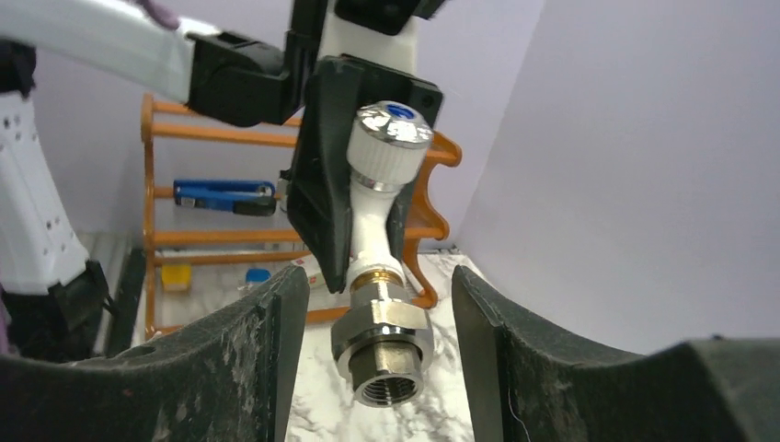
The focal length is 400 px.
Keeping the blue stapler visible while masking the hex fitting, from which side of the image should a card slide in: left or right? Right.
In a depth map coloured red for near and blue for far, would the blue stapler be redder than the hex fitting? No.
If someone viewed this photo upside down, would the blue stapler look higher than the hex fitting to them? No.
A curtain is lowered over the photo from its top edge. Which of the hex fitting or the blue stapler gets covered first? The blue stapler.
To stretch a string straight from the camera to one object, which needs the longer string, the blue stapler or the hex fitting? The blue stapler.
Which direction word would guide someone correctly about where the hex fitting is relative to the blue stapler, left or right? Right.
